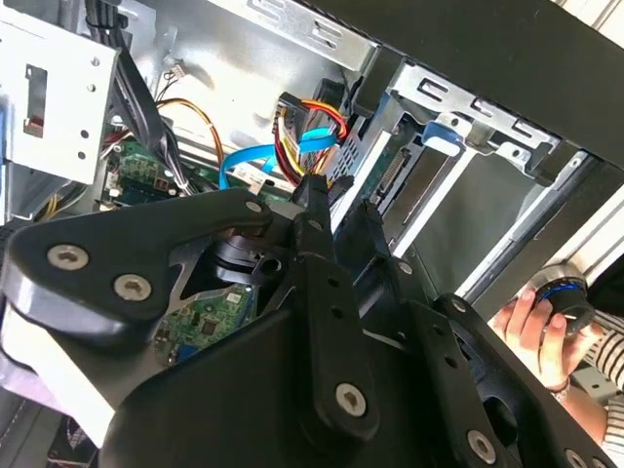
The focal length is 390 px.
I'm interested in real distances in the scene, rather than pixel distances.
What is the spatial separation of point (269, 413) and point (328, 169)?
0.664 ft

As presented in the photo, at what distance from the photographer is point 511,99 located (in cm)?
14.8

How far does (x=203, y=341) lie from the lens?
0.443m

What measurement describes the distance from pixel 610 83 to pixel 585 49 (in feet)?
0.064

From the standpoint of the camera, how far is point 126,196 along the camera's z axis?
1.016 ft

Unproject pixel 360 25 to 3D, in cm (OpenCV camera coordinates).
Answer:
(1.7, -7.0, 13.0)

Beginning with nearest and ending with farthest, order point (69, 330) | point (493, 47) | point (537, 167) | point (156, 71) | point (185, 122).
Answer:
1. point (69, 330)
2. point (493, 47)
3. point (537, 167)
4. point (156, 71)
5. point (185, 122)

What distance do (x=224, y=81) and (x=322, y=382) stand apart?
0.934 feet

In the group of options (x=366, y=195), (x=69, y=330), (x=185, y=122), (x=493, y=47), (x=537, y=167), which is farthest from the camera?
(x=185, y=122)

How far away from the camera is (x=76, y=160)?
0.531 feet

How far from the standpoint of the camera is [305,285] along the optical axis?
87 mm

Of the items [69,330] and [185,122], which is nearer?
[69,330]

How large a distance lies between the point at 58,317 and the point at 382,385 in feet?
0.199

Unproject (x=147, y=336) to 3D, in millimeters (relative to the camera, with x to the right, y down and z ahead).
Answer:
(-28, 18, 67)

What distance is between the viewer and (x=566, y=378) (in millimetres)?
480

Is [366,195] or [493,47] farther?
[366,195]

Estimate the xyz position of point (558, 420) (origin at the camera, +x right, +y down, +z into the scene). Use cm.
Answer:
(5.5, 4.2, 8.5)

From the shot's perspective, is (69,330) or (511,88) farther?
(511,88)

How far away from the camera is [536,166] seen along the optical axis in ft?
0.574

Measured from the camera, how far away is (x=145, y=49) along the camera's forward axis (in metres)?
0.231

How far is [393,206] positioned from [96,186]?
26.6cm

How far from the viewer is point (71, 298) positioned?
6.2 cm
